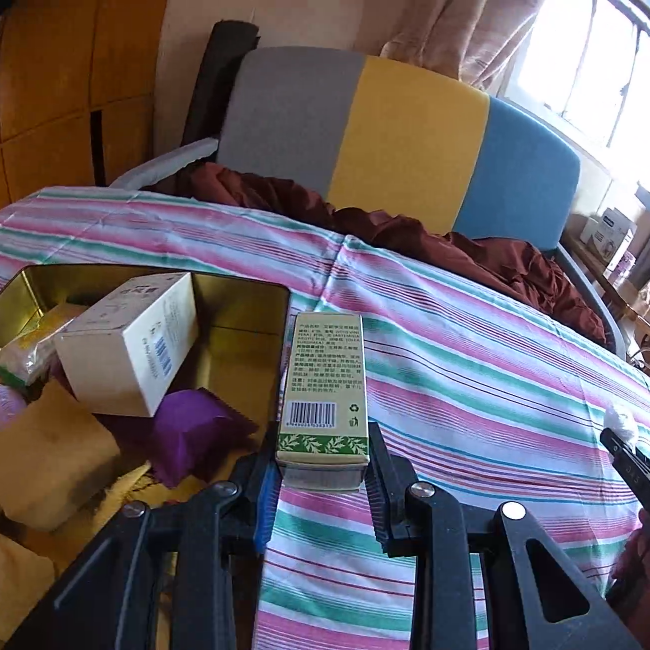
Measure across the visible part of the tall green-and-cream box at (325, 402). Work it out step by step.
Actual size ≈ 3.0 cm
Opposite edges: (282, 400), (367, 404)
Size in the image = √((367 - 282)² + (404 - 400)²) = 85 px
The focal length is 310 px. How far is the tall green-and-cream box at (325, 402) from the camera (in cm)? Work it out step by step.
Distance from the camera = focal length · actual size / size in the image = 310 · 3.0 / 85 = 10.9 cm
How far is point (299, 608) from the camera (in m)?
0.120
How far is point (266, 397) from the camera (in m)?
0.204
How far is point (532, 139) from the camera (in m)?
0.580
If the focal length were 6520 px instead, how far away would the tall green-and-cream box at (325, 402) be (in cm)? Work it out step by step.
Distance from the camera = focal length · actual size / size in the image = 6520 · 3.0 / 85 = 230.1 cm
